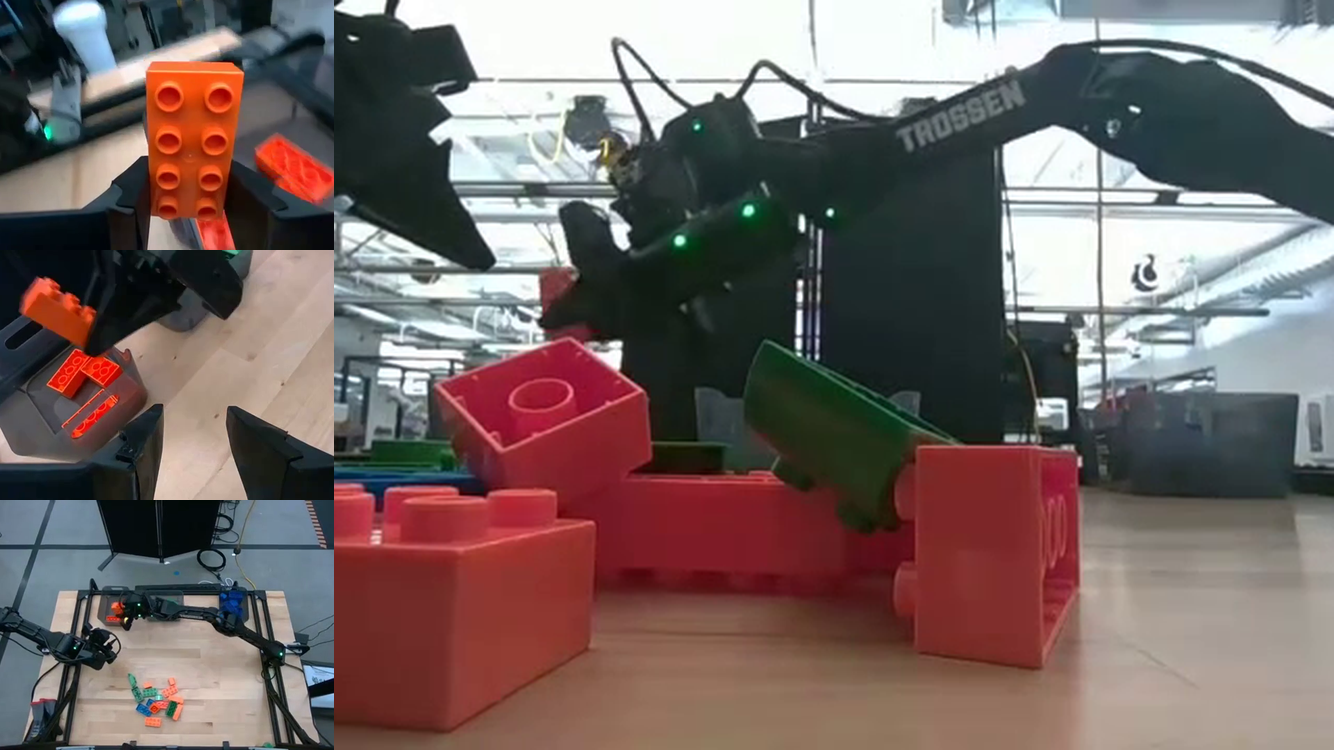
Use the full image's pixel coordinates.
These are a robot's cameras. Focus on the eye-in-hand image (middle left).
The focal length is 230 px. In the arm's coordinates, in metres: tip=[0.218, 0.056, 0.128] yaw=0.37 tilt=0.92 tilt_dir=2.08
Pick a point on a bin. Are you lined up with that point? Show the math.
Bin: at (29, 384)
Going straight down, the gripper lands at: (208, 472)
Offset right in the picture ≈ -0.257 m
Offset up in the picture ≈ 0.133 m
Picture right, in the arm's axes = (cos(yaw), sin(yaw)) = (cos(0.37), sin(0.37)) = (0.932, 0.362)
Picture up, in the arm's axes = (-sin(yaw), cos(yaw)) = (-0.362, 0.932)
Move = offset right · picture right + offset up · picture up = -0.257 · (0.932, 0.362) + 0.133 · (-0.362, 0.932) = (-0.288, 0.031) m
Goal = tip + move = (0.218, 0.056) + (-0.288, 0.031) = (-0.070, 0.087) m
Distance to move = √((-0.288)² + 0.031²) = 0.290 m
Lined up (within 0.02 m)? 0.290 ≥ 0.02, so no
